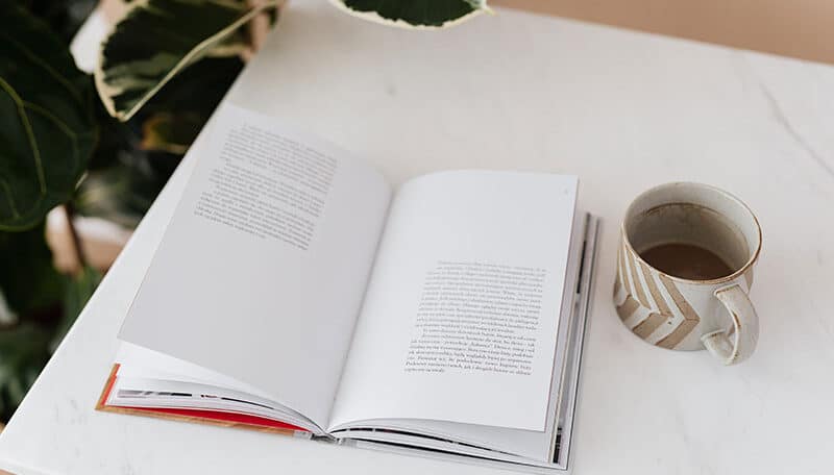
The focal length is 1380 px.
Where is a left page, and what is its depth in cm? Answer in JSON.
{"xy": [266, 260], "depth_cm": 87.1}
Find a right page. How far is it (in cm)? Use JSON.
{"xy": [463, 302], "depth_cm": 85.3}
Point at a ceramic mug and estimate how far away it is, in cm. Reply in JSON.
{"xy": [683, 291], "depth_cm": 81.1}
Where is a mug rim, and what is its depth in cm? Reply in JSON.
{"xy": [711, 189], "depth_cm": 84.3}
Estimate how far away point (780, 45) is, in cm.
110.9
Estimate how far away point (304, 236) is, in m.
0.891
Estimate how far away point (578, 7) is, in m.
1.162
